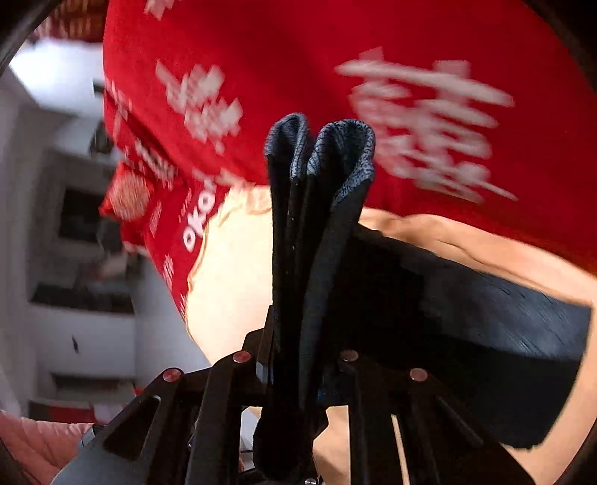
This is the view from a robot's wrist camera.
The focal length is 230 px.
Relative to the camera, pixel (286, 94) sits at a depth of 24cm.
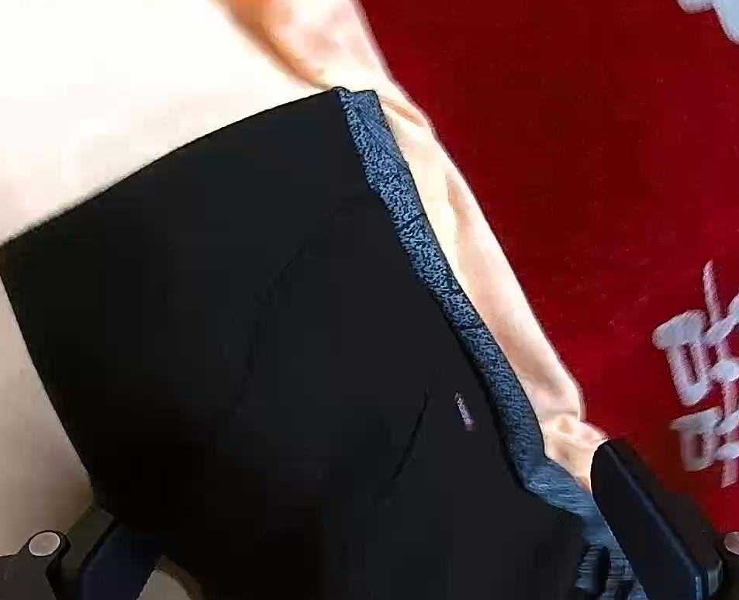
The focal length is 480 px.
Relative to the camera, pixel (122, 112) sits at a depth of 13cm.
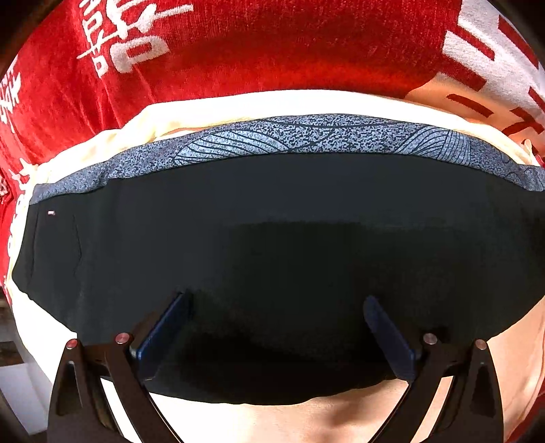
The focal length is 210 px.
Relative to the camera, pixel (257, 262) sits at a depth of 19cm.
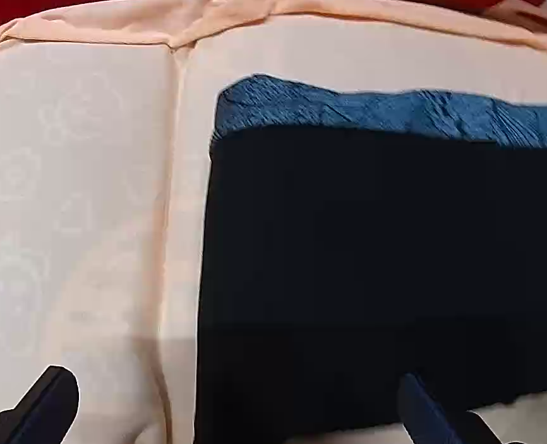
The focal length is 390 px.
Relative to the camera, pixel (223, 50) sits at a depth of 35cm.
